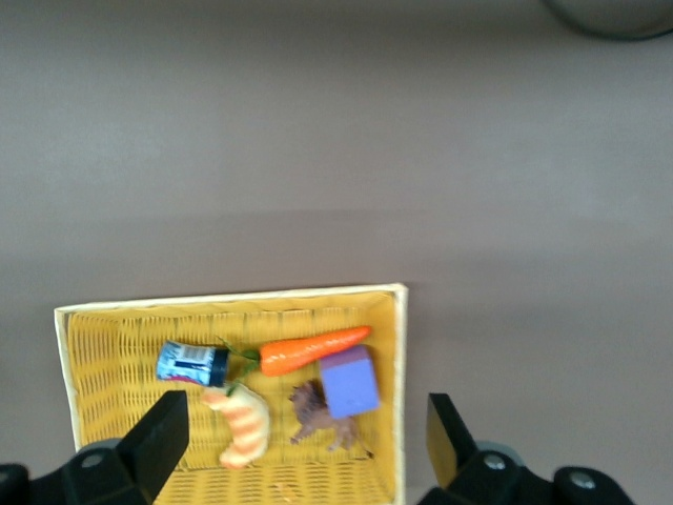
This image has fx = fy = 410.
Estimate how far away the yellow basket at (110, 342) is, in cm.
47.2
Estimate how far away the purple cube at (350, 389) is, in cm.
46.7
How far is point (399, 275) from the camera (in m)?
0.528
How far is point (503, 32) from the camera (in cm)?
49.5
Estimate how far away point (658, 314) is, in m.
0.559
